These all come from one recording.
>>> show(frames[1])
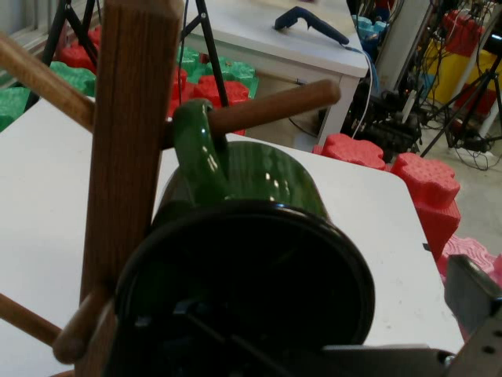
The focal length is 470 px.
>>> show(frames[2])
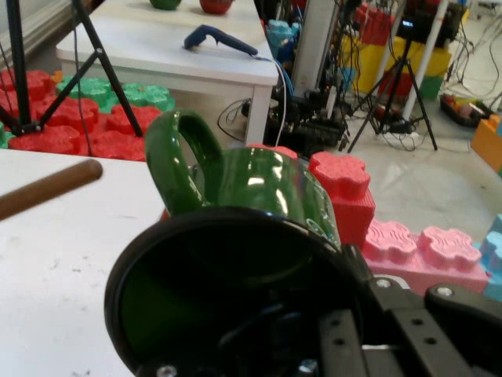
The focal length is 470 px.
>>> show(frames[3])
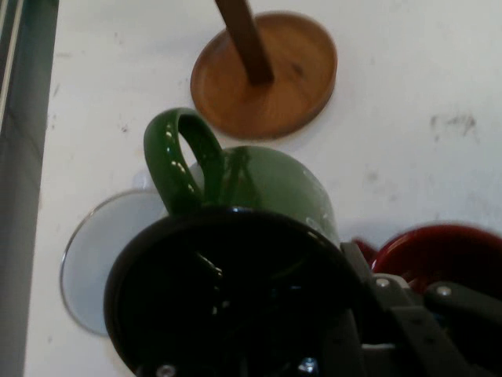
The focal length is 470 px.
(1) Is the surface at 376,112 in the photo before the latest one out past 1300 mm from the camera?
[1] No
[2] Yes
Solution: 2
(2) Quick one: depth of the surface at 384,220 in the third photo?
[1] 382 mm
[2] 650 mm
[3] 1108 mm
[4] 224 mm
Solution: 1
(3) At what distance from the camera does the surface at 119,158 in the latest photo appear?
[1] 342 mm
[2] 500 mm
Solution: 2
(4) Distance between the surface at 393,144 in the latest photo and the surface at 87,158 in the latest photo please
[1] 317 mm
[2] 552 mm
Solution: 1
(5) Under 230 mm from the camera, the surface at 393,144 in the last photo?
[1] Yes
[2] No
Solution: 2
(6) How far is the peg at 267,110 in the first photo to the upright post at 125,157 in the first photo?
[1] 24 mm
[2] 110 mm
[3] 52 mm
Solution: 3
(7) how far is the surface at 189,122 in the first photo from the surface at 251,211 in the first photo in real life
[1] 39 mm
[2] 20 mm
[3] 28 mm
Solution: 1
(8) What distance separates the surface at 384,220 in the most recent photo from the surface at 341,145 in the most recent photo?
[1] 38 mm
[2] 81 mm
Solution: 2
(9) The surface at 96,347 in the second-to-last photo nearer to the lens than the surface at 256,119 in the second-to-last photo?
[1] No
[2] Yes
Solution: 2
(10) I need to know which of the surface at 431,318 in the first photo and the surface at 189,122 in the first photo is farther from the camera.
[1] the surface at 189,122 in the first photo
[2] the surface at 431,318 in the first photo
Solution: 2
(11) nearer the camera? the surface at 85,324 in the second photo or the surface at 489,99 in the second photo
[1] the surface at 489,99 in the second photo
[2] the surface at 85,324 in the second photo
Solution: 2
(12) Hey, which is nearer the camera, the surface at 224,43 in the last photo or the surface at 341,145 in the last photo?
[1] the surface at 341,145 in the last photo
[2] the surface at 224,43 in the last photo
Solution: 1
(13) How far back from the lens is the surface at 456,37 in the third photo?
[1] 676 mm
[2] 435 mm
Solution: 2
